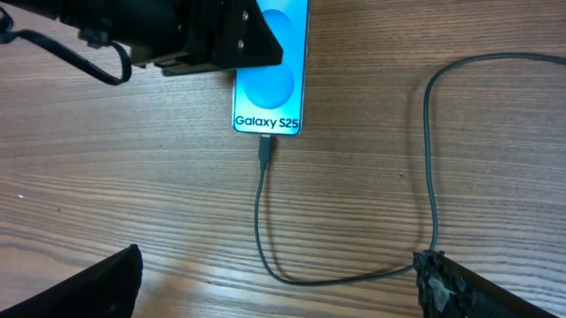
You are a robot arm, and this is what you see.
From the viewpoint of this photo, the phone at column 269, row 88 is 28.8 centimeters away.
I need to move sideways to line up with the phone at column 269, row 88, and the move is 1.2 centimeters to the left.
In the wrist camera image, the vertical offset of the phone at column 269, row 88 from the gripper's pointing line is 1.5 centimeters up.
